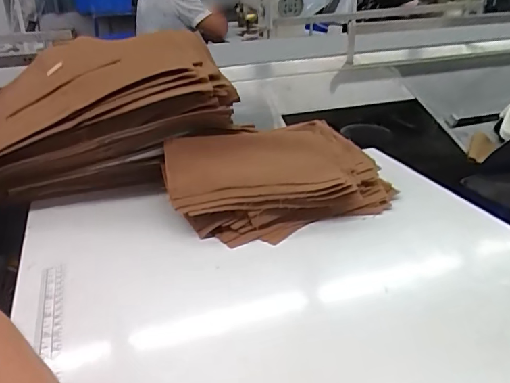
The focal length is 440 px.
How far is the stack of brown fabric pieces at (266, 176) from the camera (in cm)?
56.3
